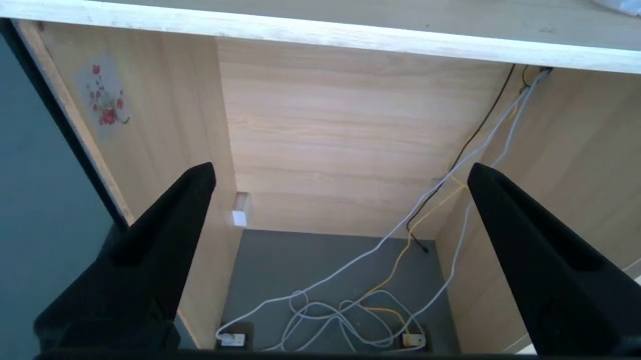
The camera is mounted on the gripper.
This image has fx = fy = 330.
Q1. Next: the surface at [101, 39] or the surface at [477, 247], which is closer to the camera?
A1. The surface at [101, 39].

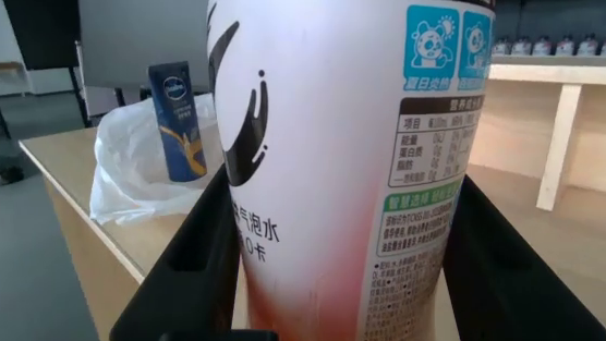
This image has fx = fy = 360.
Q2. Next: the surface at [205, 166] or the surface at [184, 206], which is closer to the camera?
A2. The surface at [184, 206].

